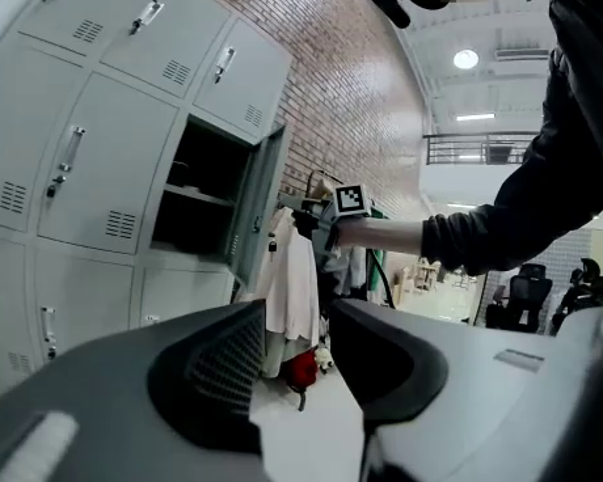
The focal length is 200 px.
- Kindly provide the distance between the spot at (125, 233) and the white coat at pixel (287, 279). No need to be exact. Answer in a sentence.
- In the real scene, the spot at (125, 233) and the white coat at pixel (287, 279) are separated by 0.7 meters, point to point.
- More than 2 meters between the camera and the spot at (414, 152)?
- yes
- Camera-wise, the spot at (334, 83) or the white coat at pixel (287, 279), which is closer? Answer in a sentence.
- Looking at the spot at (334, 83) and the white coat at pixel (287, 279), the camera sits closer to the white coat at pixel (287, 279).
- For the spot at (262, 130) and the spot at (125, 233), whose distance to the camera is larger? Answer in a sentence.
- Measured from the camera, the farther of the spot at (262, 130) and the spot at (125, 233) is the spot at (262, 130).
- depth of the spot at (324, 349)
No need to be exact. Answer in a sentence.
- The distance between the lens and the spot at (324, 349) is 1.4 meters.
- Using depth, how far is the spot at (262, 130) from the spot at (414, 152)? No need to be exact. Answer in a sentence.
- The spot at (262, 130) and the spot at (414, 152) sit about 3.5 meters from each other.
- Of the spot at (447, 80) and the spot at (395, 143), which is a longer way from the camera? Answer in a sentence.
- In terms of distance to the camera, between the spot at (447, 80) and the spot at (395, 143) the larger belongs to the spot at (447, 80).
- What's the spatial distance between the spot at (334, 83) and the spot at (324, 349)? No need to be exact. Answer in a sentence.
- Going straight from the spot at (334, 83) to the spot at (324, 349) covers 2.2 meters.
